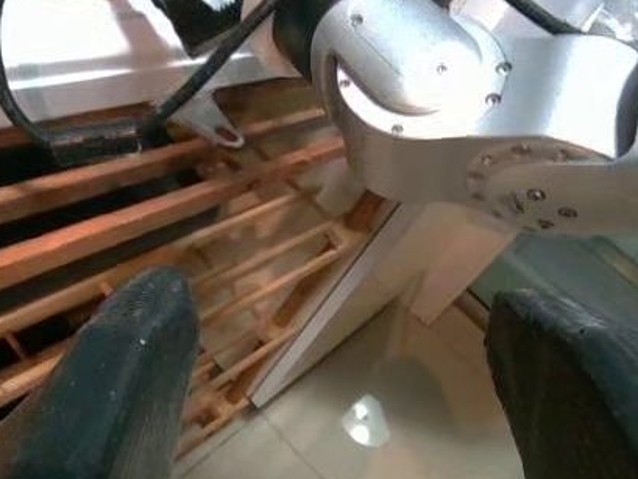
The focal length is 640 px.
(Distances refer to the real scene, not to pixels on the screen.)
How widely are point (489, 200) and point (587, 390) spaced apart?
0.449 feet

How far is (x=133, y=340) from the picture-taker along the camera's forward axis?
0.237 feet

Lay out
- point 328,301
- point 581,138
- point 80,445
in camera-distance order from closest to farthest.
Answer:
point 80,445 < point 581,138 < point 328,301

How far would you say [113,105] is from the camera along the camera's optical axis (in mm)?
285

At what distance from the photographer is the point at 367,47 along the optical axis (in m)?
0.201

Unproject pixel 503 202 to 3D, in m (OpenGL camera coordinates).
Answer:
(0.058, 0.012, -0.202)

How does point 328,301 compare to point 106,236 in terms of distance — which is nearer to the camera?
point 106,236

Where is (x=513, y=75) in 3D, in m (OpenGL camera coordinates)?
(0.058, 0.049, -0.191)

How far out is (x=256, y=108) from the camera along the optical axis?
379 mm

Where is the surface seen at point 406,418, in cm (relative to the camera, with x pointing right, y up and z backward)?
(14.5, -30.0, -106.3)

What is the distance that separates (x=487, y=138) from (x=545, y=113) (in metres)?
0.017

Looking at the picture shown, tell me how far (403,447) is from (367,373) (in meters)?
0.133

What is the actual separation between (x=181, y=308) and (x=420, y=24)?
14.4cm

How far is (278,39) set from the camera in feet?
0.761

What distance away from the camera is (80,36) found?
0.262 meters

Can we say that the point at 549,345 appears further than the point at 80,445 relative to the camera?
Yes

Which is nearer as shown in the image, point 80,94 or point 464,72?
point 464,72

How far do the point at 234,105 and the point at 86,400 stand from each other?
32.0 centimetres

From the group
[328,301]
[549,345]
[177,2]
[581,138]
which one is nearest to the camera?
[549,345]

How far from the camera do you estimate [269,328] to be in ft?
2.642

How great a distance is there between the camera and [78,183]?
260mm

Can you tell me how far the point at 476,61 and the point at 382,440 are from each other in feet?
2.969

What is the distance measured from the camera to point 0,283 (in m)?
0.239
